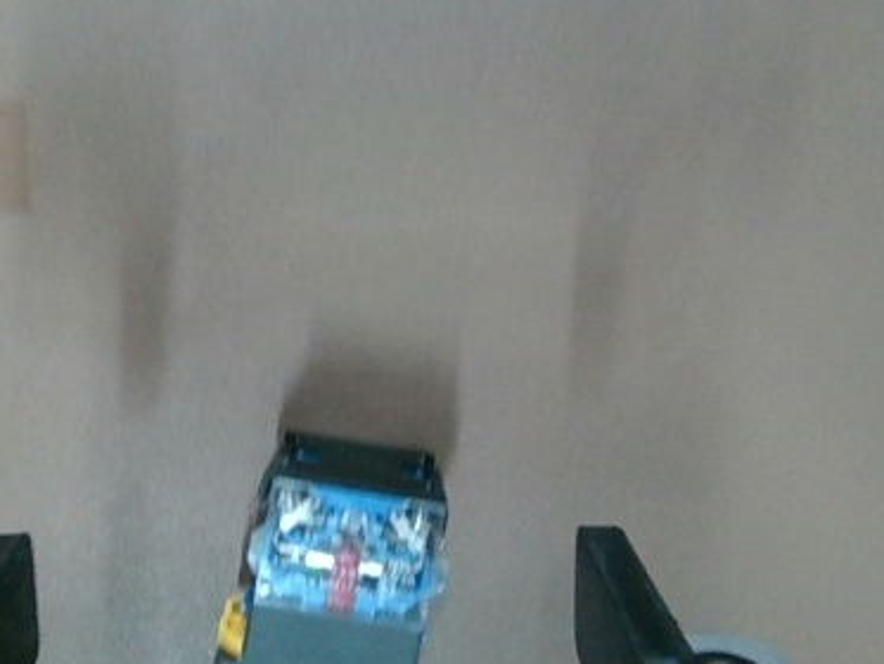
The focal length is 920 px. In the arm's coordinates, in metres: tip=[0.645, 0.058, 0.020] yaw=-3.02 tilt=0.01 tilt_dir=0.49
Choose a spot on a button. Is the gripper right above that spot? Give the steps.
Button: pixel (340, 577)
Where the gripper would land: (311, 543)
Offset right in the image ≈ 0.004 m
Offset up in the image ≈ -0.007 m
Image right, in the arm's axes = (cos(yaw), sin(yaw)) = (cos(-3.02), sin(-3.02)) = (-0.993, -0.121)
Image up, in the arm's axes = (-sin(yaw), cos(yaw)) = (0.121, -0.993)
Move = offset right · image right + offset up · image up = 0.004 · (-0.993, -0.121) + (-0.007) · (0.121, -0.993) = (-0.005, 0.006) m
New position = tip + move = (0.645, 0.058) + (-0.005, 0.006) = (0.640, 0.064) m
Length of the move = √((-0.005)² + 0.006²) = 0.008 m
Lined up (within 0.02 m)? 0.008 < 0.02, so yes
